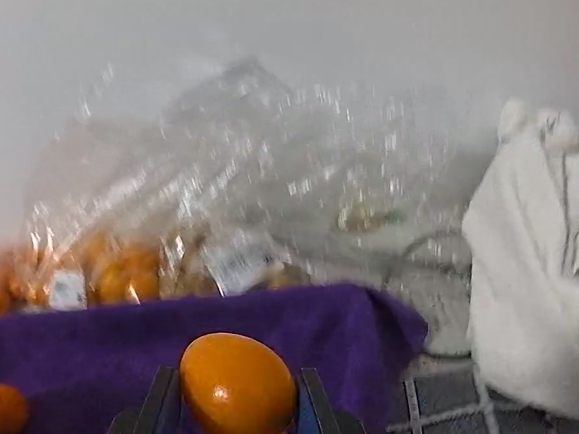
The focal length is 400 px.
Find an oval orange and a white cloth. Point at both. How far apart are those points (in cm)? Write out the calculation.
Oval orange: pixel (237, 387), depth ~ 10.1 cm
White cloth: pixel (562, 326), depth ~ 14.6 cm
Offset in the image plane ~ 15.8 cm
Depth offset = 14.6 - 10.1 = 4.5 cm
Total distance = sqrt(offset in the image plane**2 + depth offset**2) = sqrt(15.8**2 + 4.5**2) = 16.4 cm
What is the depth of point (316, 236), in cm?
30.8
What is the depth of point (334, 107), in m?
0.274
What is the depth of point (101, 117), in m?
0.359
